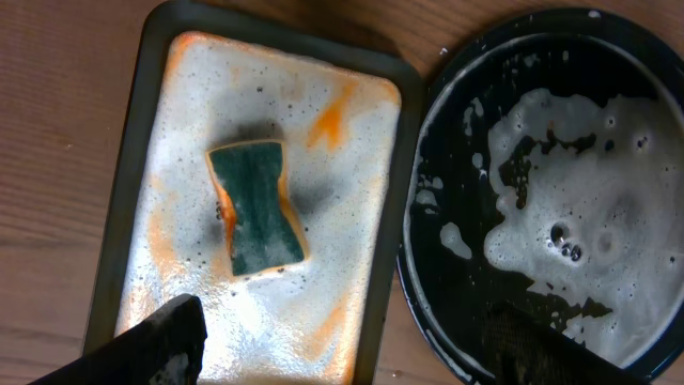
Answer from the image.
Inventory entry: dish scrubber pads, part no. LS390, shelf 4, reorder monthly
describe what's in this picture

A green and orange sponge sits on a stained, wet white tray with a dark rim, next to a dark round container of sudsy water on a brown wood-grain surface.

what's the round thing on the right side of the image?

a dark bowl of soapy water

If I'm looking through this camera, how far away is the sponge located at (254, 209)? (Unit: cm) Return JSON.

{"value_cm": 23.5}

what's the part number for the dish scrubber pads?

The part number for the dish scrubber pads is LS390.

